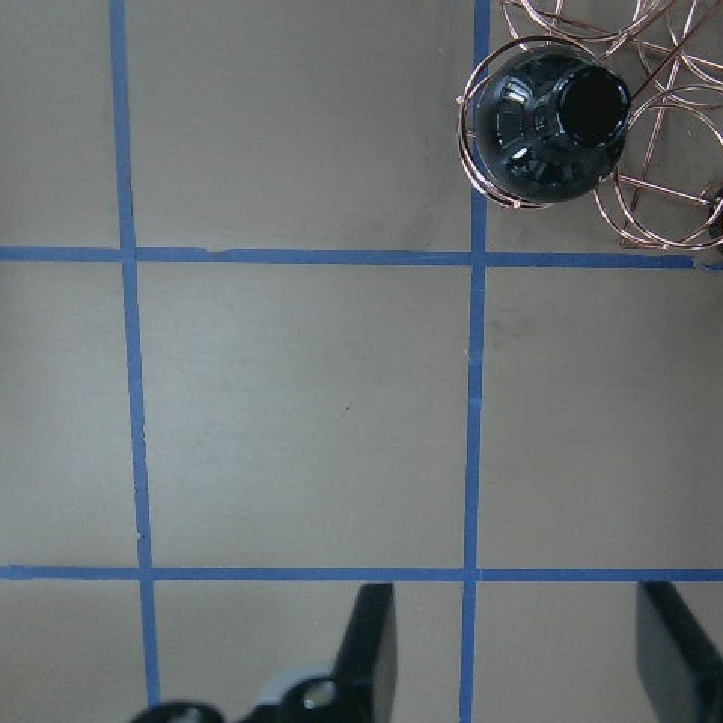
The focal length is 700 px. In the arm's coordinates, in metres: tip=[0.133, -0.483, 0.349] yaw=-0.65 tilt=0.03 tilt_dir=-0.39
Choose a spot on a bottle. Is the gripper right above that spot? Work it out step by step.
Bottle: pixel (552, 112)
Where the gripper would land: (468, 391)
Gap right in the picture ~ 0.024 m
Gap up in the picture ~ 0.134 m
Picture right, in the arm's axes = (cos(yaw), sin(yaw)) = (cos(-0.65), sin(-0.65)) = (0.796, -0.605)
Picture up, in the arm's axes = (-sin(yaw), cos(yaw)) = (0.605, 0.796)
Move = gap right * picture right + gap up * picture up = 0.024 * (0.796, -0.605) + 0.134 * (0.605, 0.796) = (0.100, 0.092) m
New position = tip + move = (0.133, -0.483) + (0.100, 0.092) = (0.233, -0.391) m
Distance to move = sqrt(0.100**2 + 0.092**2) = 0.136 m
Lined up (within 0.02 m)? 0.136 >= 0.02, so no
